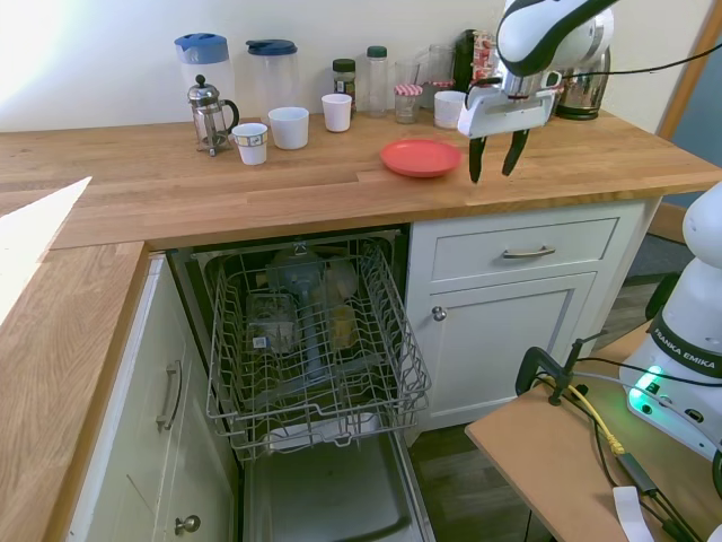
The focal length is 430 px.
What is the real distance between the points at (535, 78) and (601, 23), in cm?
12.9
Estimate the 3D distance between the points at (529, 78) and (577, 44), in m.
0.123
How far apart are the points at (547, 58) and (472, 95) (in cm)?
16.2
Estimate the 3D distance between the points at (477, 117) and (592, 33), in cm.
19.9
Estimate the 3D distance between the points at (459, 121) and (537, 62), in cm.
18.9
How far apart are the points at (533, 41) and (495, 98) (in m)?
0.166
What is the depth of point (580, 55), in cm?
62.2
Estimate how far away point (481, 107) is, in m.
0.738
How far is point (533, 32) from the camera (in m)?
0.572
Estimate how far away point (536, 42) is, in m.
0.575
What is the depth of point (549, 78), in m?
0.754
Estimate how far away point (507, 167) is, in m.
0.884
